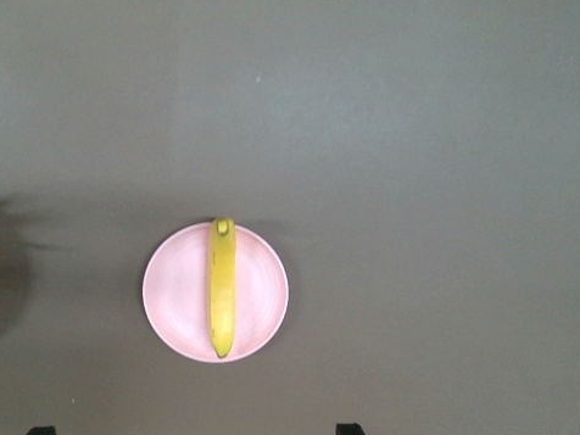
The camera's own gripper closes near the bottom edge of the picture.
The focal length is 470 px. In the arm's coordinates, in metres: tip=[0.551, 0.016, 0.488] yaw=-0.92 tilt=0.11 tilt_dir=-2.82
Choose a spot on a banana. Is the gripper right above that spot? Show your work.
Banana: pixel (223, 229)
Going straight down, the gripper lands at: (228, 234)
Error right in the image ≈ -0.005 m
Error up in the image ≈ 0.006 m
Image right, in the arm's axes = (cos(yaw), sin(yaw)) = (cos(-0.92), sin(-0.92)) = (0.606, -0.796)
Image up, in the arm's axes = (-sin(yaw), cos(yaw)) = (0.796, 0.606)
Move = error right · image right + error up · image up = -0.005 · (0.606, -0.796) + 0.006 · (0.796, 0.606) = (0.002, 0.008) m
New position = tip + move = (0.551, 0.016) + (0.002, 0.008) = (0.553, 0.024) m
Length of the move = √(0.002² + 0.008²) = 0.008 m
Lined up (within 0.02 m)? 0.008 < 0.02, so yes
